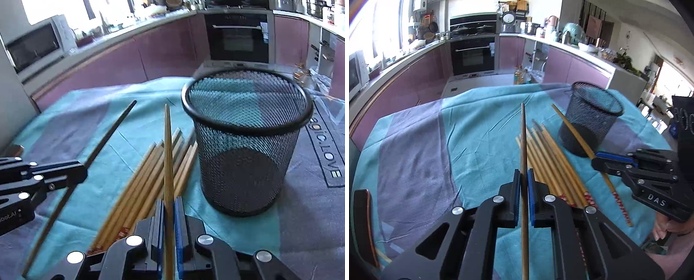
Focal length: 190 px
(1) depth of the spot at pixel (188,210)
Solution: ~16.3 centimetres
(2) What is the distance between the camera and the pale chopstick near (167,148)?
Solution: ~14.7 centimetres
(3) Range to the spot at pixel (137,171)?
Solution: ~20.4 centimetres
